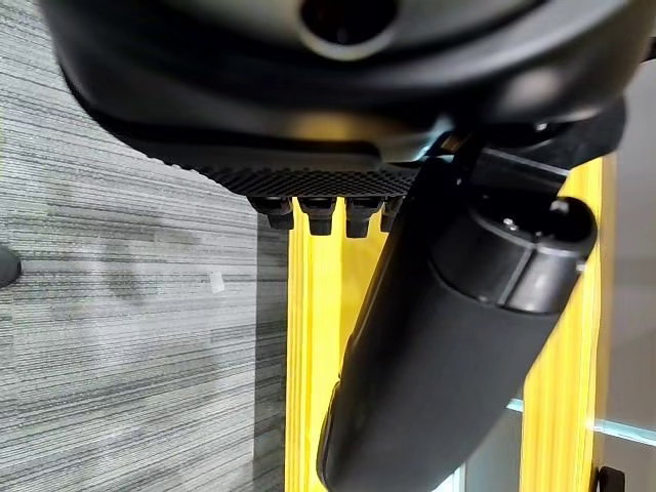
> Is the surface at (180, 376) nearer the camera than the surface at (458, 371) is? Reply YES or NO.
NO.
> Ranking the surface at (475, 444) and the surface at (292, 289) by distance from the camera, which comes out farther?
Comparing how far the surface at (475, 444) and the surface at (292, 289) are from the camera, the farther is the surface at (292, 289).
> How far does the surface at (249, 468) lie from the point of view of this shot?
Relative to the camera, the surface at (249, 468) sits at a depth of 67.5 cm.
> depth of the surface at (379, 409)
In this image, the depth of the surface at (379, 409) is roughly 7.6 cm.
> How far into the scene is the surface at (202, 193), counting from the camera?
Relative to the camera, the surface at (202, 193) sits at a depth of 58.3 cm.
